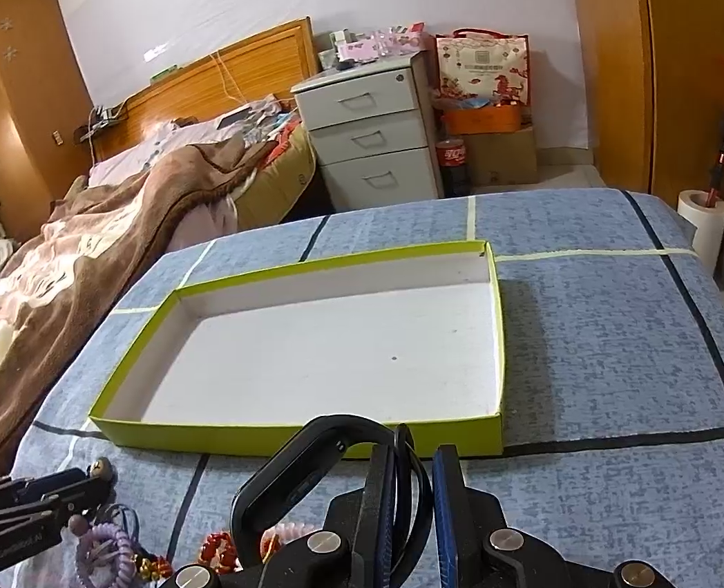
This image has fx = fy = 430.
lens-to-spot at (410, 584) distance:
148 millimeters
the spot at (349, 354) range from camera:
273 millimeters
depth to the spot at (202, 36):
1668 millimeters
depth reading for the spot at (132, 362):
305 millimeters
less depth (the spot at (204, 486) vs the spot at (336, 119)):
the spot at (204, 486)
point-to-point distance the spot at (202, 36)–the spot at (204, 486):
2102 millimeters
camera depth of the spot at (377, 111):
1275 millimeters
